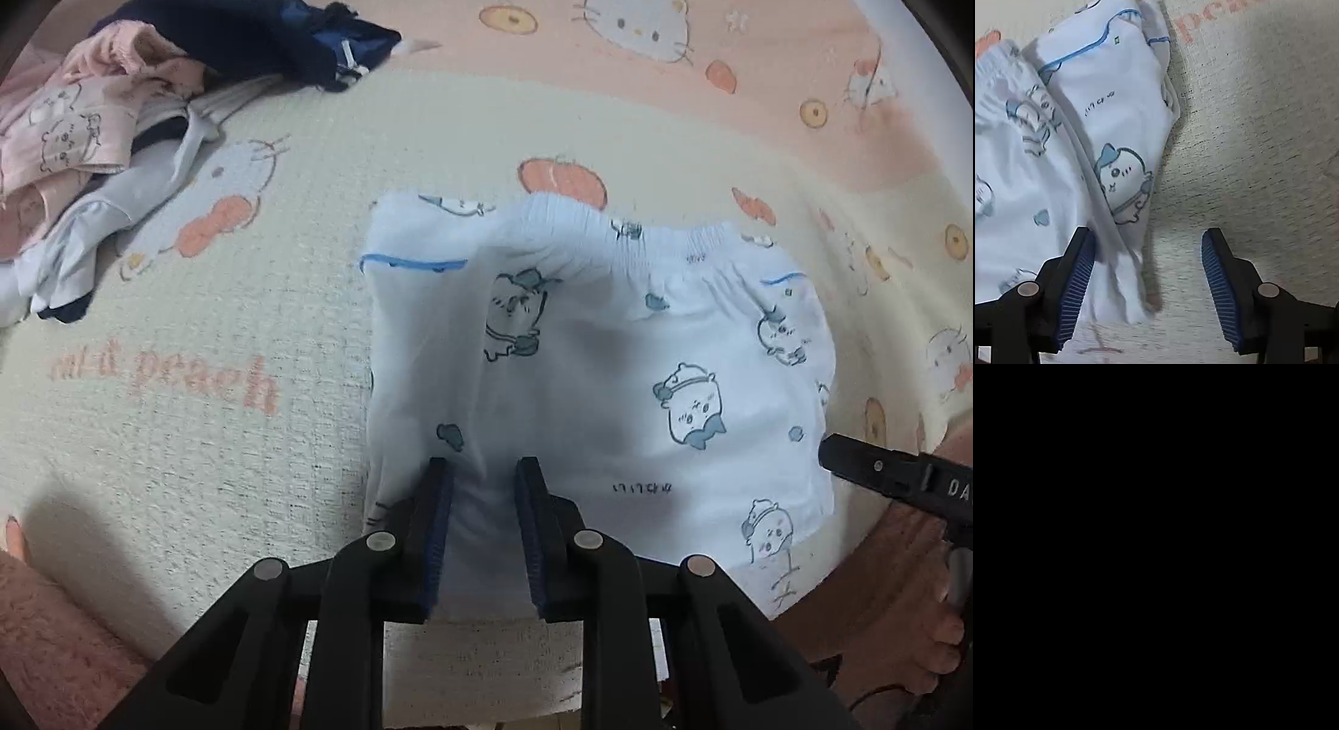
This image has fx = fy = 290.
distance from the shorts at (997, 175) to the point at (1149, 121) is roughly 3.9 inches
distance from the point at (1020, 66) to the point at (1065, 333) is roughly 5.8 inches
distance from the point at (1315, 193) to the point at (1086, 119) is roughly 4.7 inches
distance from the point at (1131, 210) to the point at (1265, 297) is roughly 3.2 inches
